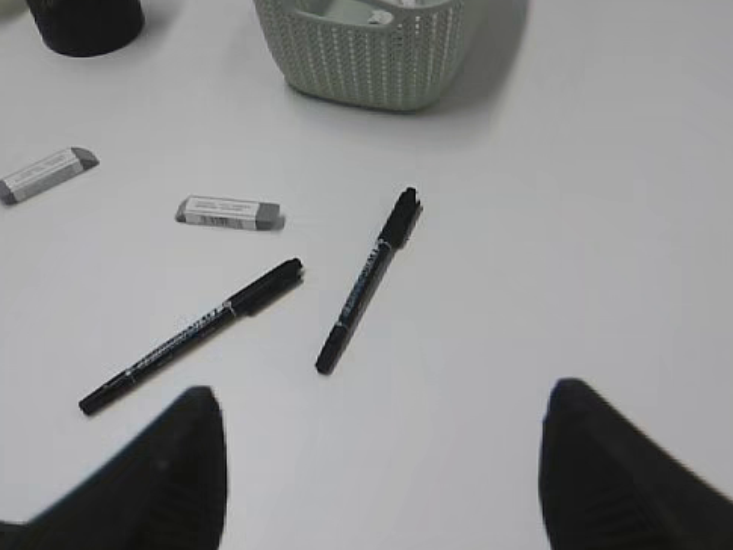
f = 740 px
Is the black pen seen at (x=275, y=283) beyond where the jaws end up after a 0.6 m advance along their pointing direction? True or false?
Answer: False
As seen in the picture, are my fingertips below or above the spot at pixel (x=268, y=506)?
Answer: Above
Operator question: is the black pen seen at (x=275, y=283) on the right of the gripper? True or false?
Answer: False
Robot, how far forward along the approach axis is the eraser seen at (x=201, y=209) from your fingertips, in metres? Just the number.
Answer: 0.332
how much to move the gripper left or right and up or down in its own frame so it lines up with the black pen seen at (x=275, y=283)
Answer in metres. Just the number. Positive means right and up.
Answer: -0.058, -0.098
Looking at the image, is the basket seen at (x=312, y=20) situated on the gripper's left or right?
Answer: left
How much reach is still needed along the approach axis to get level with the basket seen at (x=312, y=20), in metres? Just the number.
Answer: 0.391
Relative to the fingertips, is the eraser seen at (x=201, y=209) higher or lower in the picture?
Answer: Higher
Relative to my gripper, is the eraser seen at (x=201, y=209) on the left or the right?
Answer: left
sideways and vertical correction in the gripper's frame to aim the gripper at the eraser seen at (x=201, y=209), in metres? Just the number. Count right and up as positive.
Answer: -0.106, -0.070
